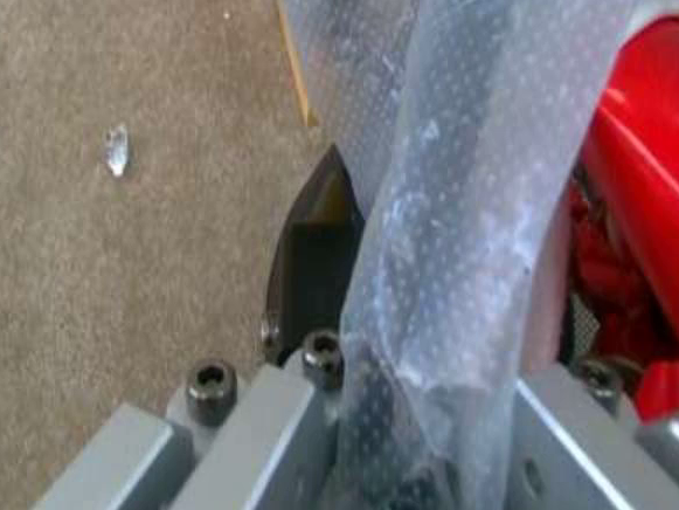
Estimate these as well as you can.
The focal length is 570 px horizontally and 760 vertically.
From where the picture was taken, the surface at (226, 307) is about 0.45 metres away.
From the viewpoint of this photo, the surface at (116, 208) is 0.47 metres away.
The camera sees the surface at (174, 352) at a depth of 0.44 metres.
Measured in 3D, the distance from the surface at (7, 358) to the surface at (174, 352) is 0.12 metres.
